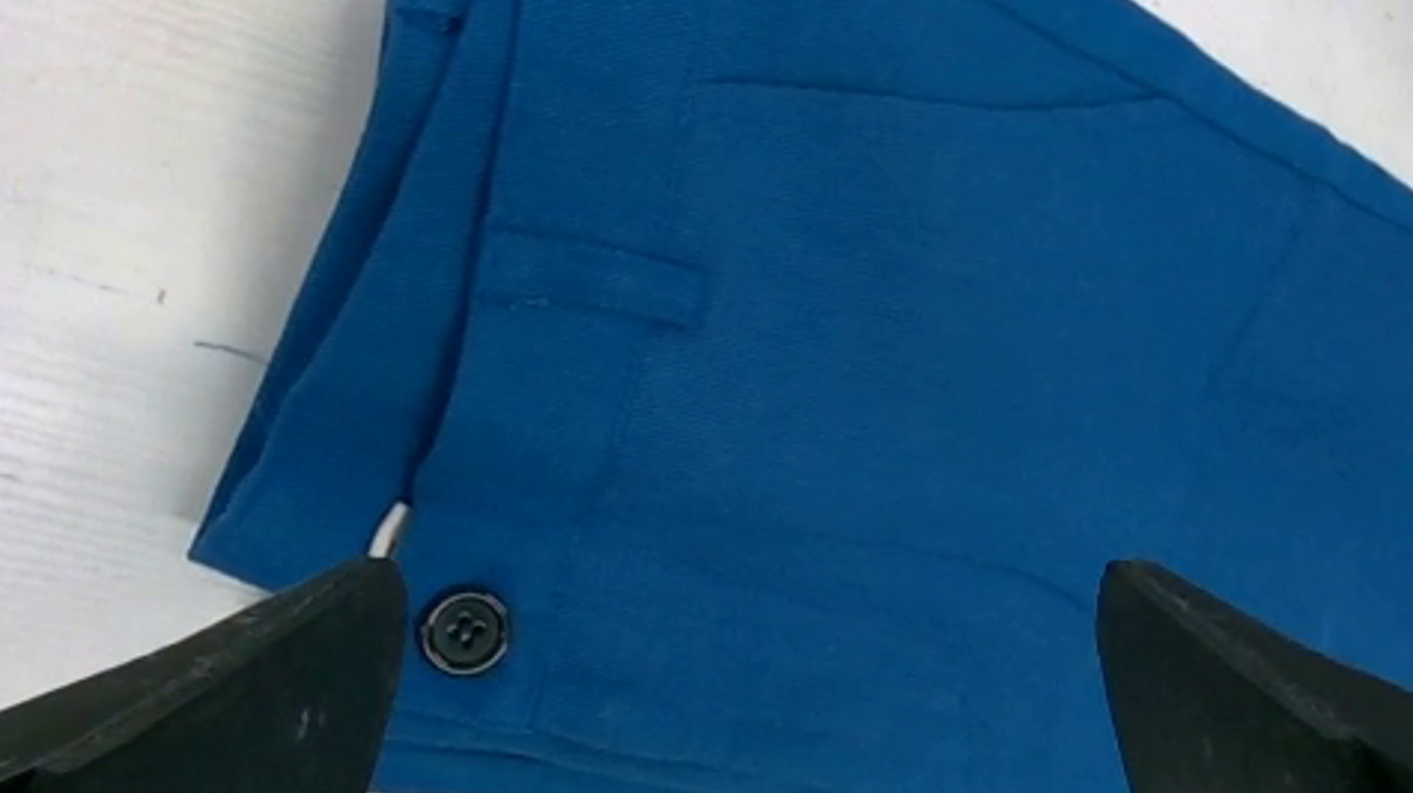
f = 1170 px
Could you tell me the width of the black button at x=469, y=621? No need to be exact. It's about 2cm across.
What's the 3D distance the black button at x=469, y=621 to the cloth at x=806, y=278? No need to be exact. Roughly 11cm.
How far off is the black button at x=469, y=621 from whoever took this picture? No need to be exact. The depth is 25cm.
